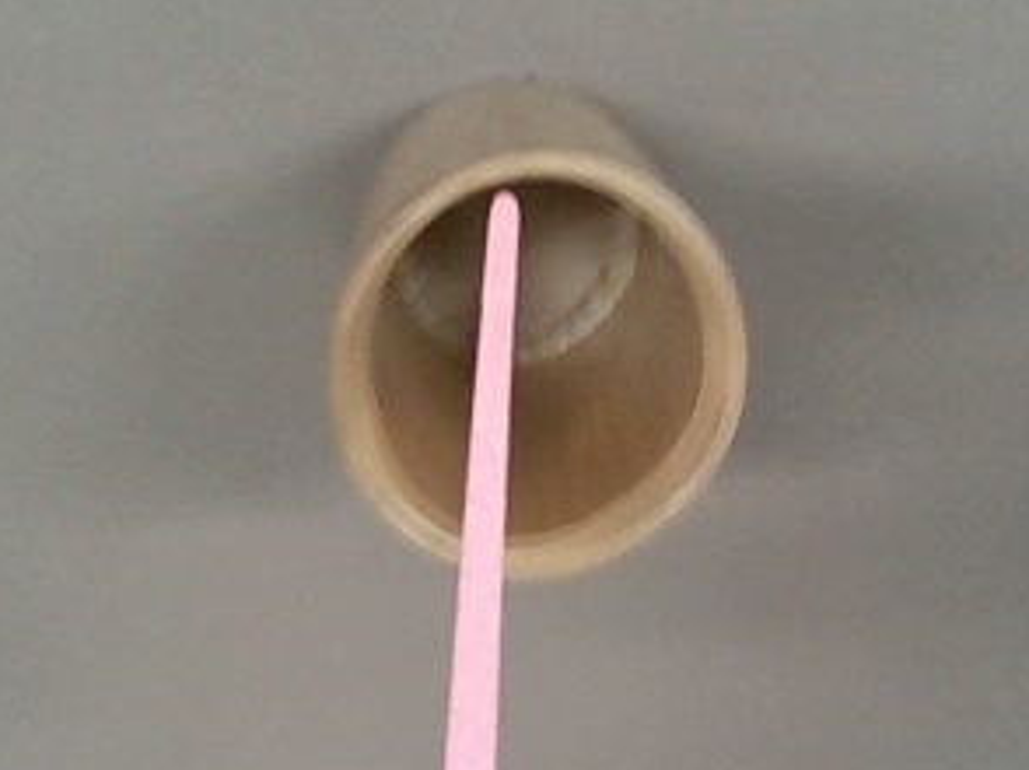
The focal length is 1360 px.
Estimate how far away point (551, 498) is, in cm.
29.4
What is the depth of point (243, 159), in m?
0.36
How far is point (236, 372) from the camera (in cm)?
38.2
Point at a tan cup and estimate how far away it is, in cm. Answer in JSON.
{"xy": [631, 323], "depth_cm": 34.9}
